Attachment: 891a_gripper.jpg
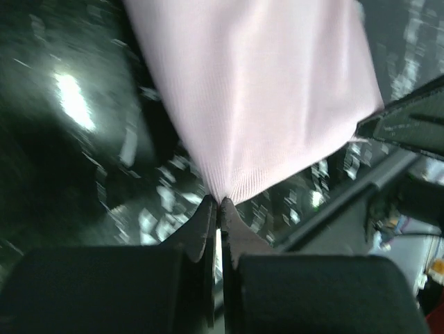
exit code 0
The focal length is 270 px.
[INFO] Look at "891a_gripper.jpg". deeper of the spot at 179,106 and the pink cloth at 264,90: the pink cloth at 264,90
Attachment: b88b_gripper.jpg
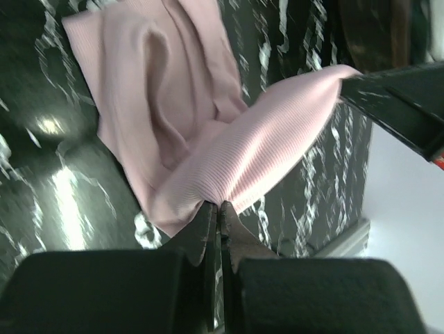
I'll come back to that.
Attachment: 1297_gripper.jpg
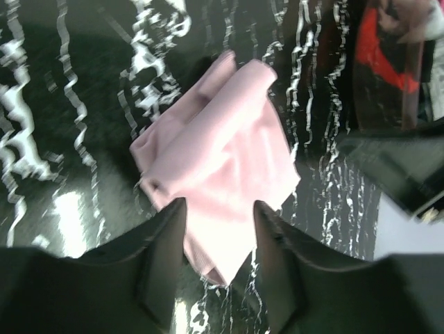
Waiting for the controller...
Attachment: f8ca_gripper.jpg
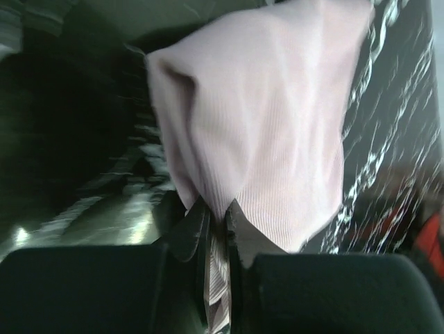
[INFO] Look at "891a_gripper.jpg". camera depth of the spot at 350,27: 8.1 inches
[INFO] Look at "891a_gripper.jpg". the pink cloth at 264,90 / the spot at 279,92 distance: 0.5 inches
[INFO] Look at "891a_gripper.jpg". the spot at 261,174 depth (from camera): 6.4 inches
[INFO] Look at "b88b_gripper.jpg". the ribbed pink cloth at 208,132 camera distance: 10.7 inches
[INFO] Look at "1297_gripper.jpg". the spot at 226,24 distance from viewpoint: 11.0 inches
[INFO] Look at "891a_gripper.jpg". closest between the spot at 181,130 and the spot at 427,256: the spot at 181,130
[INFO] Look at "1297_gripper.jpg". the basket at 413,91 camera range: 14.9 inches
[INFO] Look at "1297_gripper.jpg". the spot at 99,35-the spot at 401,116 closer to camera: the spot at 99,35
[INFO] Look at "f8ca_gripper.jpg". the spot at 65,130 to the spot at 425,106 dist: 19.7 inches
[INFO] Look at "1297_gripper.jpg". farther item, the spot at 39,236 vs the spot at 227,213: the spot at 227,213
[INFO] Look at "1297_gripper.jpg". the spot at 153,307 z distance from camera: 3.2 inches
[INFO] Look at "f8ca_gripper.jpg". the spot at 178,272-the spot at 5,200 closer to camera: the spot at 178,272
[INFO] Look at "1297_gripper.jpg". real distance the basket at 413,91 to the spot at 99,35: 15.9 inches
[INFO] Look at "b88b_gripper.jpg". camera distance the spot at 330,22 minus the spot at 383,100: 8.8 inches
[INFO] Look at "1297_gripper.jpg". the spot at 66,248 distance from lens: 8.2 inches
